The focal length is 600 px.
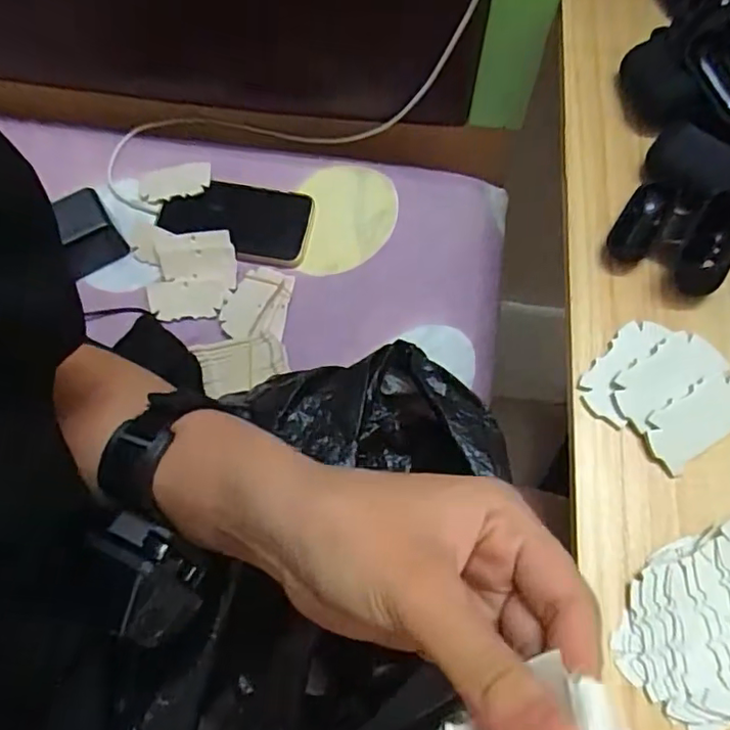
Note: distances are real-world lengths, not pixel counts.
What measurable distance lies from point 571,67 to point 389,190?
191mm

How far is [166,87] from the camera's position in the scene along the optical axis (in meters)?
0.570

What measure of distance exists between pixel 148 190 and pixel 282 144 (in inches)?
5.77

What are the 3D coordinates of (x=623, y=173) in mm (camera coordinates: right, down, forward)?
(169, -125, 394)

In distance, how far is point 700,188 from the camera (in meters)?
0.370

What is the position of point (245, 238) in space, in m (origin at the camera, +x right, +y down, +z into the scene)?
(-0.112, -0.119, 0.567)

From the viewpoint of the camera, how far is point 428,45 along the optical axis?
1.506 ft

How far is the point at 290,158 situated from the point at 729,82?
37.3cm

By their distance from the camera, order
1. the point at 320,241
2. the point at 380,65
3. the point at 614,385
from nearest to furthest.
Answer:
the point at 614,385 → the point at 380,65 → the point at 320,241

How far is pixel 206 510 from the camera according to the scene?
229 mm

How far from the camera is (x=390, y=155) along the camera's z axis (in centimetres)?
60.6

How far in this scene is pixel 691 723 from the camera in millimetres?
280

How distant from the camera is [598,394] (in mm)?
342

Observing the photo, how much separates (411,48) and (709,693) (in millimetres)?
449

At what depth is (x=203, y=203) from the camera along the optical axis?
58.4 centimetres

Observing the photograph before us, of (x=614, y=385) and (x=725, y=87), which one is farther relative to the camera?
(x=725, y=87)

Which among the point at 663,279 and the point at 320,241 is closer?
the point at 663,279

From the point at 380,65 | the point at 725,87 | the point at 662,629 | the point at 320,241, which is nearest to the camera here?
the point at 662,629

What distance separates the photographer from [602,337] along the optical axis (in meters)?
0.353

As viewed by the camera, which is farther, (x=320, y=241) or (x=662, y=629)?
(x=320, y=241)

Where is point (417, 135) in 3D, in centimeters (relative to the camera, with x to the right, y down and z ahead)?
(5.1, -22.1, 58.0)

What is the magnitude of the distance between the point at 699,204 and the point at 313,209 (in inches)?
13.11

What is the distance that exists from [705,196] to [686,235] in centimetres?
2.7
